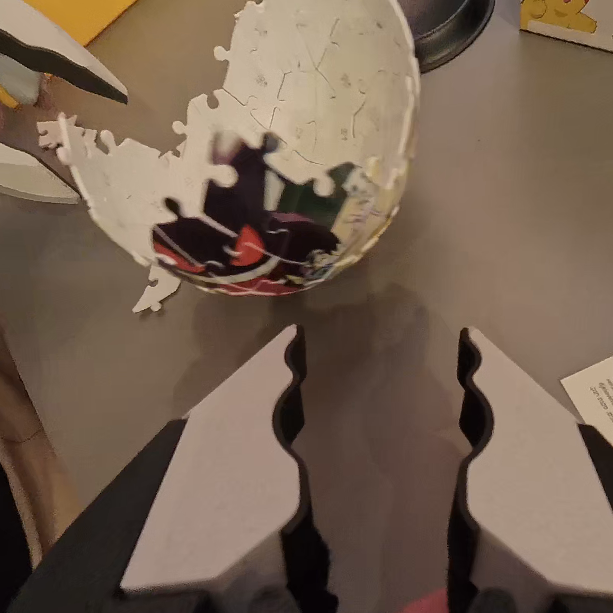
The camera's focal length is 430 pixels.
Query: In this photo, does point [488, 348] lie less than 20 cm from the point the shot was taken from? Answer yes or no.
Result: yes
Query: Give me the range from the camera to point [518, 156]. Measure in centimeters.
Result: Somewhere near 21 cm.
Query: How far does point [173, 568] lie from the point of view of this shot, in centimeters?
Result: The camera is 6 cm from point [173, 568].
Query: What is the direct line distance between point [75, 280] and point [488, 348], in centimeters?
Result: Best guess: 27 cm.
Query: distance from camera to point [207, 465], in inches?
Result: Close to 3 in.
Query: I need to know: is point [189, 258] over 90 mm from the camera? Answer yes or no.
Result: yes
